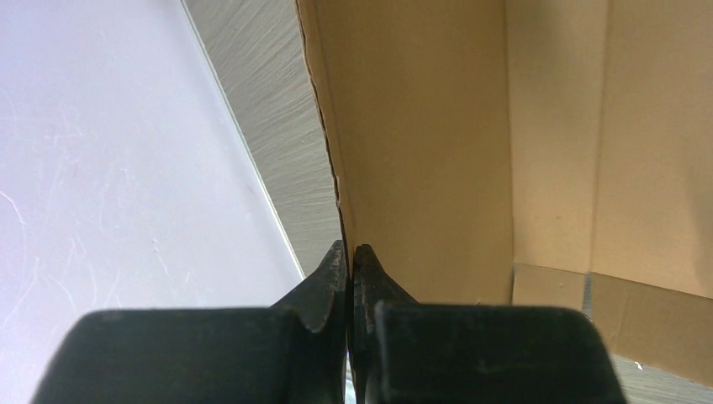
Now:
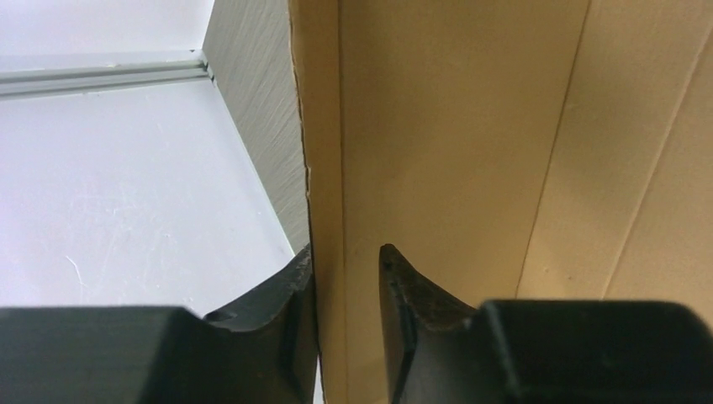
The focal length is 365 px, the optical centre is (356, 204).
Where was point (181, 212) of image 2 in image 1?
[138, 143]
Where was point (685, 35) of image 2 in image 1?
out of view
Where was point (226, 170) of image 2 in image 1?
[188, 97]
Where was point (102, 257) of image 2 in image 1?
[46, 192]
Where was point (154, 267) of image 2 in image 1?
[110, 205]
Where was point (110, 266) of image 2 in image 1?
[57, 203]
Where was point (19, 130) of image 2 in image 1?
out of view
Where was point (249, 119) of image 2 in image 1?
[223, 41]
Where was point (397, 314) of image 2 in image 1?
on the gripper
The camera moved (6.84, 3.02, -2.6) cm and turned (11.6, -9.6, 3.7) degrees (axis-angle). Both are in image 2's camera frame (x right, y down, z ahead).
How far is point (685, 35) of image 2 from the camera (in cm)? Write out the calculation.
Same point in image 1: out of view, so can't triangulate
Depth by eye ≈ 19.0 cm
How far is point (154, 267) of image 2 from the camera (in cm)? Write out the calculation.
Same point in image 1: (110, 205)
Lens distortion: small
Without the rotation = (110, 205) rotated by (-11.6, 9.6, -3.7) degrees = (189, 290)
Parallax in x = 189 − 154 = 35 px
Pixels from centre = 189 − 356 = -167 px
Depth = (focal length × move right − pixels from centre × move ahead) / parallax = (365 × 6.84 − (-167) × (-2.6)) / 35 = (2496.6 − 434.2) / 35 = 2062.4 / 35 = 58.9 cm
